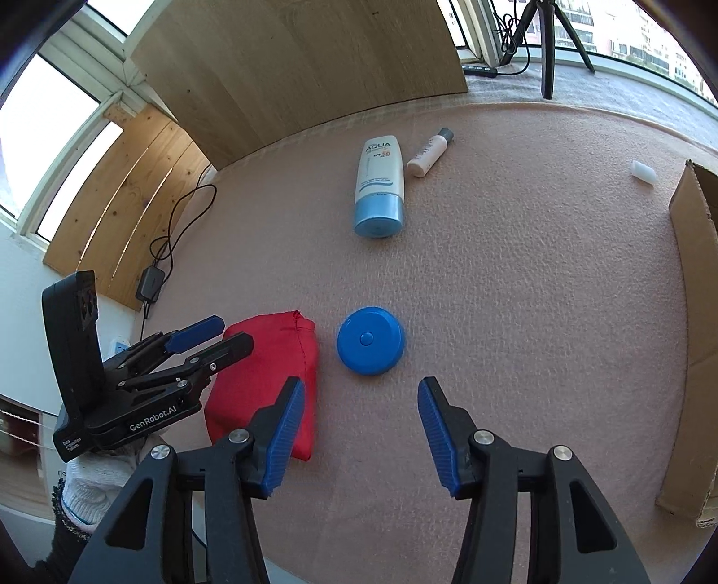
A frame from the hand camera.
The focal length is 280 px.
(1) Which has the lower depth value, the point at [507, 178] or the point at [409, 436]? Answer in a sentence.
Solution: The closer one is the point at [409, 436].
(2) Which lies at the greater depth: the point at [507, 431] or the point at [311, 334]? Answer in a sentence.
Solution: The point at [311, 334] is more distant.
(3) From the camera, how far is the point at [509, 98]? Answer in a sentence.
Solution: I'd say 9.5 in.
(4) From the point at [301, 348], how far is the point at [409, 436]? Tell me briefly.
Solution: Somewhere around 4.0 in.
(5) Is the point at [408, 392] in excess of 20 in from the lens?
Solution: no
(6) How far away from the viewer does the point at [301, 348] sit? Tell me briefly.
Solution: 8.1 in, roughly.
